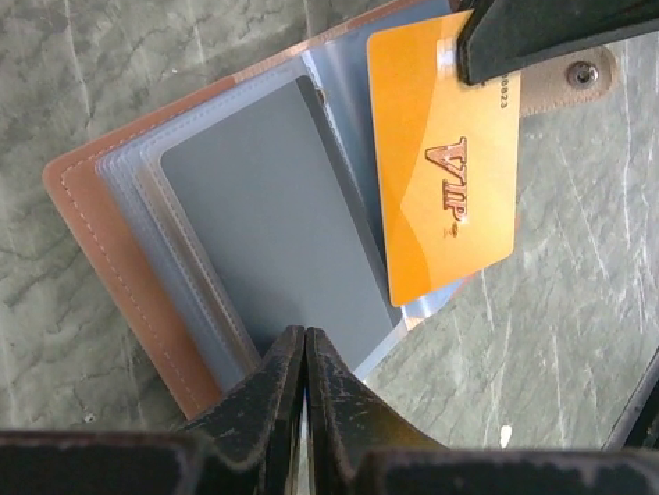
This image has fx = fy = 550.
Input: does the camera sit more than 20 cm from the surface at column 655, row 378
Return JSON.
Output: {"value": true}
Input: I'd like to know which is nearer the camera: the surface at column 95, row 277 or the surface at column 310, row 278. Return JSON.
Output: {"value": "surface at column 95, row 277"}
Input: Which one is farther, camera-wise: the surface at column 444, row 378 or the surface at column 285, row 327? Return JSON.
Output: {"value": "surface at column 444, row 378"}
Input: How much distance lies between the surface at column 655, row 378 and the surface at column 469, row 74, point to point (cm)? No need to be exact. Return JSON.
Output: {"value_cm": 31}
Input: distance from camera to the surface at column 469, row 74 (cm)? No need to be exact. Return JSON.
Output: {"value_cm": 16}
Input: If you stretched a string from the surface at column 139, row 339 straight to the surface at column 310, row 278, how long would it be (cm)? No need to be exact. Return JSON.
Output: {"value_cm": 5}
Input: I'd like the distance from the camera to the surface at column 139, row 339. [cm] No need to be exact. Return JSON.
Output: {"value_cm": 13}
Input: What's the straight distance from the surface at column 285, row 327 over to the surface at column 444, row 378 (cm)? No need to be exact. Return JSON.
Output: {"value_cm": 9}
